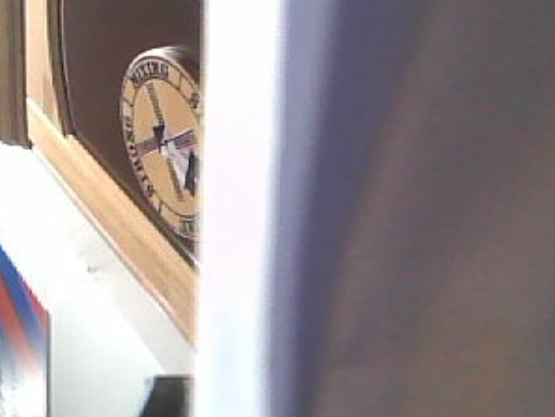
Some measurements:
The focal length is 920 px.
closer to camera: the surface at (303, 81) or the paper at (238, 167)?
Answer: The paper at (238, 167)
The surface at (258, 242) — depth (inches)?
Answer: 3.6in
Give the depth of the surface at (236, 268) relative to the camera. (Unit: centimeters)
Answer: 9.1cm
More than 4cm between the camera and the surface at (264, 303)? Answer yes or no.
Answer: Yes
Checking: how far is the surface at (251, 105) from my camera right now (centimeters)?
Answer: 9.2cm
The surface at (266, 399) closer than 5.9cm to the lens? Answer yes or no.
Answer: No
